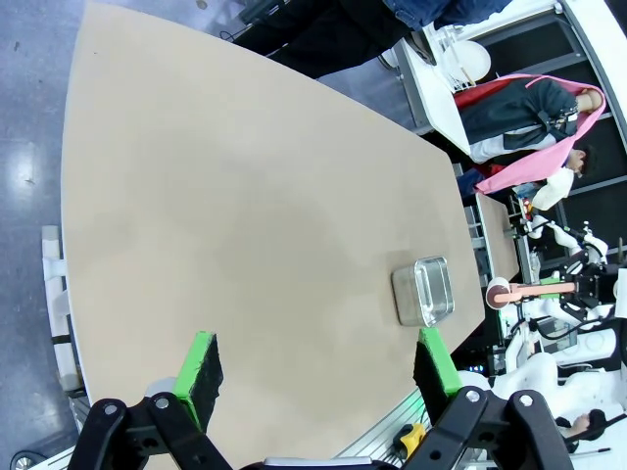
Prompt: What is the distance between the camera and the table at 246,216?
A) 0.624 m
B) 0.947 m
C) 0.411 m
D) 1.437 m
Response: C) 0.411 m

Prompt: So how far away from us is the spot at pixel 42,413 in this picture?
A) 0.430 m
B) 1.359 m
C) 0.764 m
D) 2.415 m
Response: C) 0.764 m

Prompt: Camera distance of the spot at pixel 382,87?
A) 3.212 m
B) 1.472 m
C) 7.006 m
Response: A) 3.212 m

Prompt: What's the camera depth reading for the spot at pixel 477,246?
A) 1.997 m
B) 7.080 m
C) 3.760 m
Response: A) 1.997 m

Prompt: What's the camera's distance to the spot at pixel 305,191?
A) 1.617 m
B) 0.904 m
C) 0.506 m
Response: C) 0.506 m

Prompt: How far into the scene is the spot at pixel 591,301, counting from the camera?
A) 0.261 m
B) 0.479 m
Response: B) 0.479 m

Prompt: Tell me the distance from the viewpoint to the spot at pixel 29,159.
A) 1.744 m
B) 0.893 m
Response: B) 0.893 m

